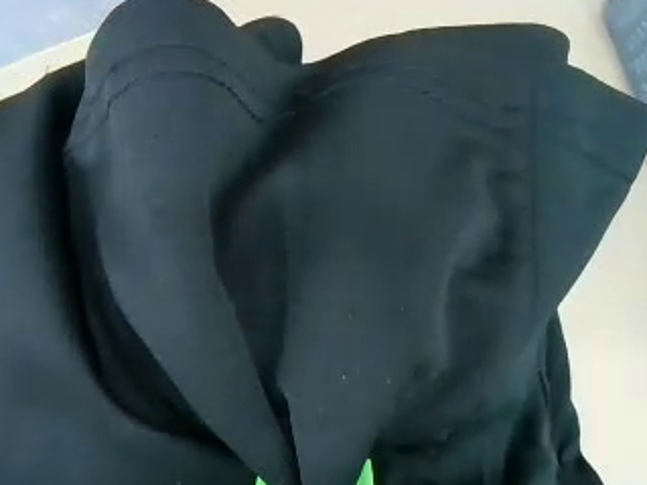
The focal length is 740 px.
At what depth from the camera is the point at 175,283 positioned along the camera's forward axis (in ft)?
0.429

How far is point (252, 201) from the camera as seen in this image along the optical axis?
136 mm

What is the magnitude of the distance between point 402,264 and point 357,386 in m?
0.024

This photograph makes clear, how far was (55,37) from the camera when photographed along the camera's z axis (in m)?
1.416

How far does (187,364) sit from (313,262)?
30 mm

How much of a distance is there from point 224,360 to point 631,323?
435 mm

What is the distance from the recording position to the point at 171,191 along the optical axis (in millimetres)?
132

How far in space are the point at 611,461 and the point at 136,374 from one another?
17.42 inches

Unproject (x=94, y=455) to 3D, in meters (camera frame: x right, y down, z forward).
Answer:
(-0.046, 0.042, 0.137)

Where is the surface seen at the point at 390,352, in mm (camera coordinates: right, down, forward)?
(12, 20, 133)

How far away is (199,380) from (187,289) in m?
0.017

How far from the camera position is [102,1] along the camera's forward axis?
1424mm

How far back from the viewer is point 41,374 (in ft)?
0.446

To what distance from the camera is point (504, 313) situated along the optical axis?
0.142 metres

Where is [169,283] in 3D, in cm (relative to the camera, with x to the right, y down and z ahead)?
(-2.8, 0.7, 13.1)

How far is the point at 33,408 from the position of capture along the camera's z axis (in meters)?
0.136

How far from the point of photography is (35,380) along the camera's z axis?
13.6 cm
